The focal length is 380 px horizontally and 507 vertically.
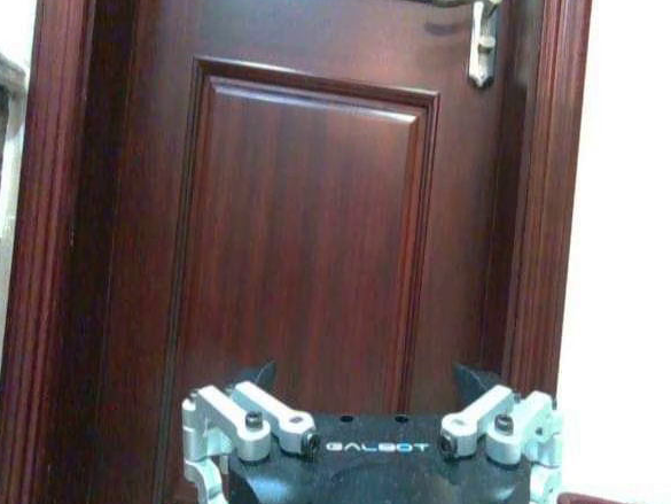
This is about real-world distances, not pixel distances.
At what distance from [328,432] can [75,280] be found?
0.61 metres

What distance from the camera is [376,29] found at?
0.66m

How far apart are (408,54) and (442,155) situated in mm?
147

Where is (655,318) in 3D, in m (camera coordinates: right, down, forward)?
(0.476, 0.074, 0.533)

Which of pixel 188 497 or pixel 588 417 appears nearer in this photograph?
pixel 588 417

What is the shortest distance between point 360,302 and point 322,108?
266 mm

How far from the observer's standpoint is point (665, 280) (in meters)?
0.53

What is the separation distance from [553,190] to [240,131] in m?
0.51

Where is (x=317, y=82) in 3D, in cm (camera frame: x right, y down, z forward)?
(-3.1, -22.7, 66.0)

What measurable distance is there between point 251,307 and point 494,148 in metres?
0.48

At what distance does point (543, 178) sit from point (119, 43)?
2.299 feet

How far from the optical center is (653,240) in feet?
1.76

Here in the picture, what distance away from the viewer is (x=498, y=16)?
634 mm

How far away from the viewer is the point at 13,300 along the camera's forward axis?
0.56m

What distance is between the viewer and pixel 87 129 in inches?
23.09

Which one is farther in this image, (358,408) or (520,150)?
(358,408)

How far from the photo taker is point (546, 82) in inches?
21.06

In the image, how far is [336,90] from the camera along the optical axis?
0.66m

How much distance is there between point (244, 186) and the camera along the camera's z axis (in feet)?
2.18

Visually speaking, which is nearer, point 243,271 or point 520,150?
point 520,150

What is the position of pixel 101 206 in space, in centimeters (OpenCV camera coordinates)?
(-39.0, -5.8, 63.0)
